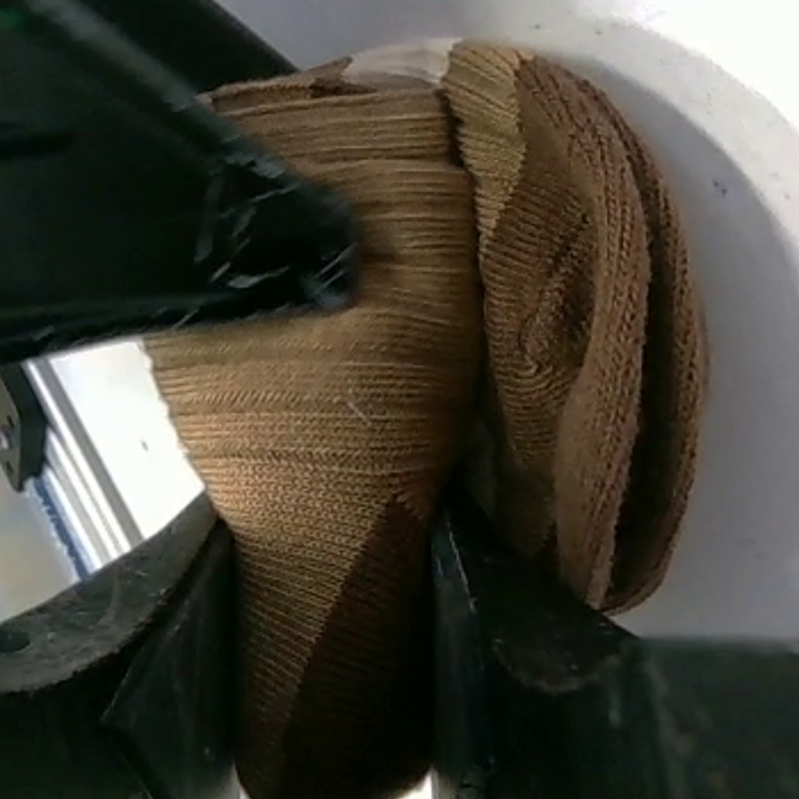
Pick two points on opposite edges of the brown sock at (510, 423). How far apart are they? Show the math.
True size: about 6.2 cm
Endpoints: (209, 489), (702, 382)
Apparent size = sqrt((702 - 209)^2 + (489 - 382)^2) = 504 px
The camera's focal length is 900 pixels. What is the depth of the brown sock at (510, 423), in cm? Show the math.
Depth = focal length * true size / apparent size = 900 * 6.2 / 504 = 11.1 cm
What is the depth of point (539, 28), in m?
0.108
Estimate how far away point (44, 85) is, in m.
0.089
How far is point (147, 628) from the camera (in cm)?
7.9
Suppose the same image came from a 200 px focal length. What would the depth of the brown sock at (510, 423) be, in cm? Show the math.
Depth = focal length * true size / apparent size = 200 * 6.2 / 504 = 2.5 cm
